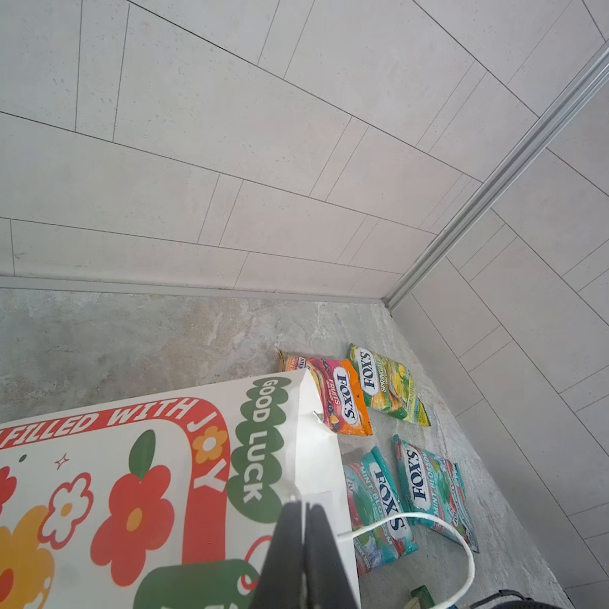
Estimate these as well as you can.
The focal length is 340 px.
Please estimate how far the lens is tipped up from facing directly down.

55 deg.

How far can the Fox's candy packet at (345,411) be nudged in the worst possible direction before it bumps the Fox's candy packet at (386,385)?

2.1 cm.

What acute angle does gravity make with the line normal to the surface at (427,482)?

2 deg.

